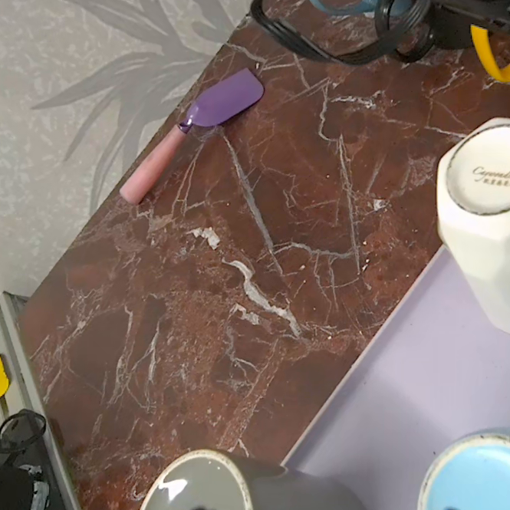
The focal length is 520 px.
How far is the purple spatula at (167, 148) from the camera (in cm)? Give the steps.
Physical size: about 19.8 cm
Edge pixels: (120, 189), (254, 75)
Size in pixels = sqrt((254 - 120)^2 + (189 - 75)^2) = 176 px
Distance from the camera = focal length * physical size / size in pixels = 520 * 19.8 / 176 = 58.5 cm
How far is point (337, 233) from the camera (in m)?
0.43
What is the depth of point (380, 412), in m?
0.34
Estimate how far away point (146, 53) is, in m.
0.69
